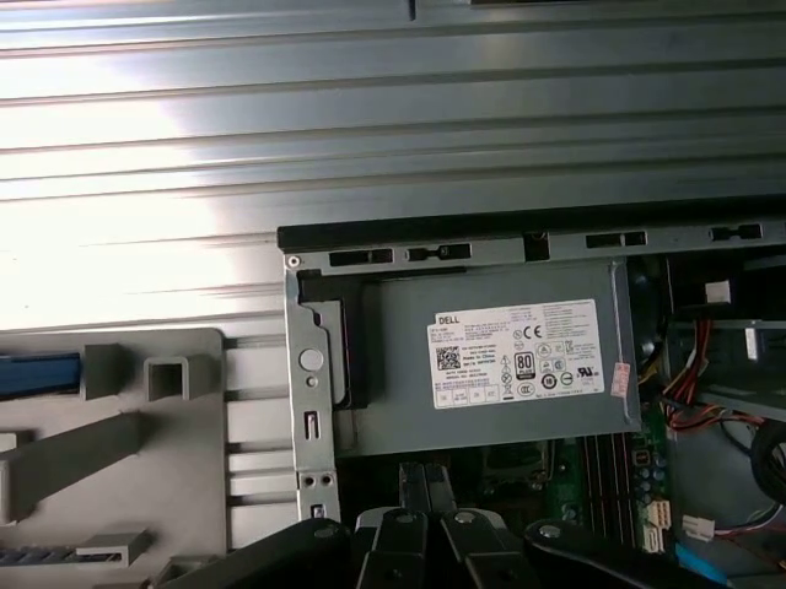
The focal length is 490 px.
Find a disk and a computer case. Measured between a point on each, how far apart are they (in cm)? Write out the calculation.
Disk: pixel (38, 369), depth ≈ 28.7 cm
Computer case: pixel (301, 367), depth ≈ 20.0 cm
Offset across the image ≈ 17.5 cm
Depth offset = 28.7 - 20.0 = 8.7 cm
Straight-line distance = √(offset across the image² + depth offset²) = √(17.5² + 8.7²) = 19.5 cm
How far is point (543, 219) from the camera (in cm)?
21.0
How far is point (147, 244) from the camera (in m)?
0.373
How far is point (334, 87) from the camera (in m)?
0.384
